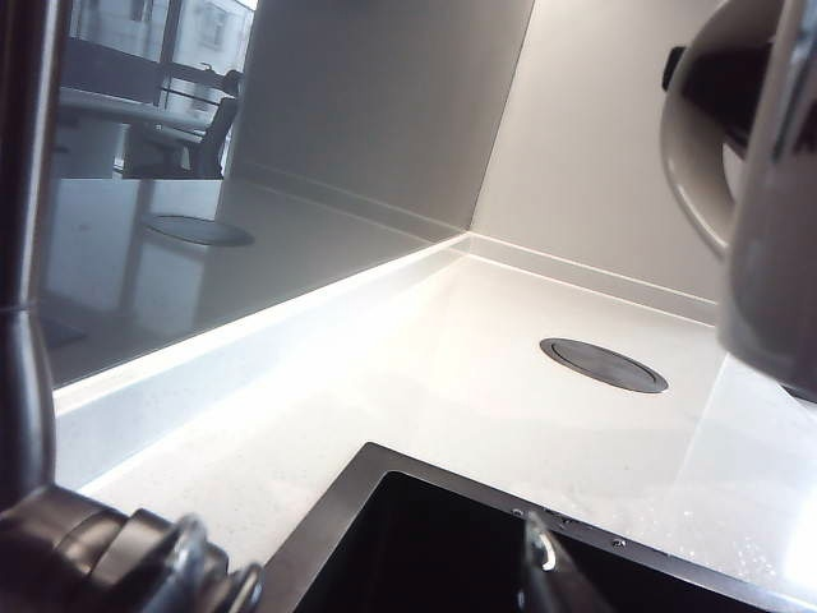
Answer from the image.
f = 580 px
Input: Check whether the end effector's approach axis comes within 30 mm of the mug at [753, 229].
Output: Nope
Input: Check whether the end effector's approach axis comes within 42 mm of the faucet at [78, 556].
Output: Nope
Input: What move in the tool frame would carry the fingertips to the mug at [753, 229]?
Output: Right by 58 mm, up by 48 mm and forward by 16 mm
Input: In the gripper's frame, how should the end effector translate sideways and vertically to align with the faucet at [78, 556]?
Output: Left by 75 mm and down by 43 mm
